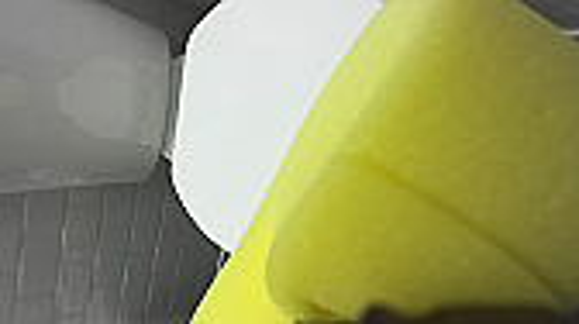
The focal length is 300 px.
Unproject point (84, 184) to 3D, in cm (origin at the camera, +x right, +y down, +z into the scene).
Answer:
(-39.0, 3.9, 59.4)

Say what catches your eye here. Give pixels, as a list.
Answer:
- sponge (432,174)

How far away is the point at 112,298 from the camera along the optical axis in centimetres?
85.0

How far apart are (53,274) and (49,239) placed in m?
0.095

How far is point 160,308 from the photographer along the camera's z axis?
0.965 metres

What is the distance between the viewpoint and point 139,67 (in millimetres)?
575

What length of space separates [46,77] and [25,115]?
0.070 metres

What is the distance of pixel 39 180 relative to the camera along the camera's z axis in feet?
1.750

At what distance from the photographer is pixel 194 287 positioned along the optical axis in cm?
103.0

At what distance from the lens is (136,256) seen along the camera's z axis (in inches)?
34.02

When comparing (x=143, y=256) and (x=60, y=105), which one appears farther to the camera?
(x=143, y=256)

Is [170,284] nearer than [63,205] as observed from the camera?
No

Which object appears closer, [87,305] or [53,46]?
[53,46]

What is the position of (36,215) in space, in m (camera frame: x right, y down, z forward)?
(-0.559, 0.115, 0.681)

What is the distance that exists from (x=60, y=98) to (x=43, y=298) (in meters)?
0.542

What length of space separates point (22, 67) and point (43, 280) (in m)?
0.536

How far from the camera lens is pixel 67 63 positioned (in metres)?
0.504

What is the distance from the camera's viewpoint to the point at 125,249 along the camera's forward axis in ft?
2.752
